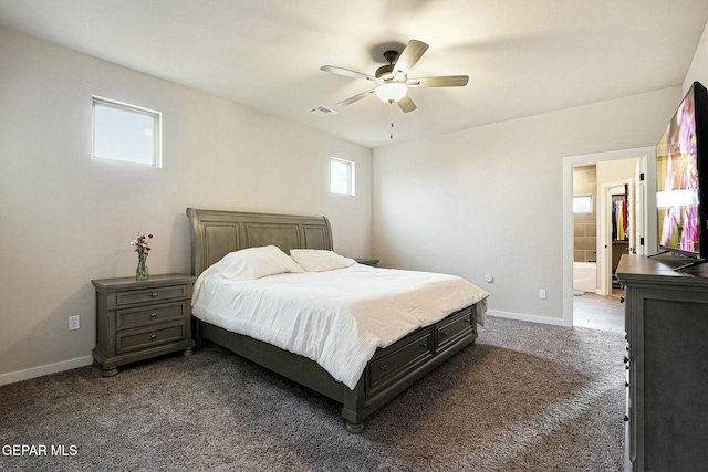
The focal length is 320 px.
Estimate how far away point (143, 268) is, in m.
3.039
